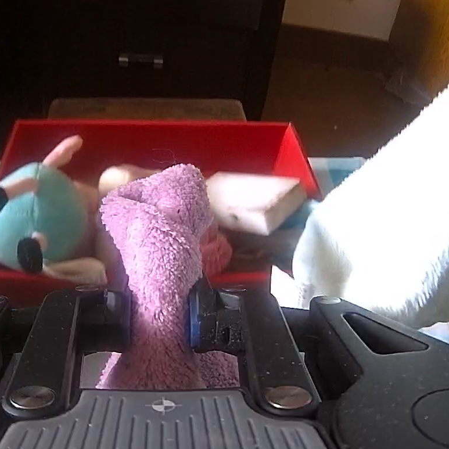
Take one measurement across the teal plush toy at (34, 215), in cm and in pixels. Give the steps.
Physical span ≈ 6.7 cm
Opposite edges: (7, 175), (65, 261)
Span in pixels = √((65 − 7)² + (261 − 175)²) = 104 px
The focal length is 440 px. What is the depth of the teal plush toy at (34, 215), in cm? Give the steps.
Depth = focal length × physical span ÷ span in pixels = 440 × 6.7 ÷ 104 = 28.3 cm
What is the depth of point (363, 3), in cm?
109.9
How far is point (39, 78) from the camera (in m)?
0.888
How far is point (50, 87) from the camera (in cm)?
90.4
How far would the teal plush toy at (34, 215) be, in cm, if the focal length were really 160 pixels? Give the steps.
Depth = focal length × physical span ÷ span in pixels = 160 × 6.7 ÷ 104 = 10.3 cm
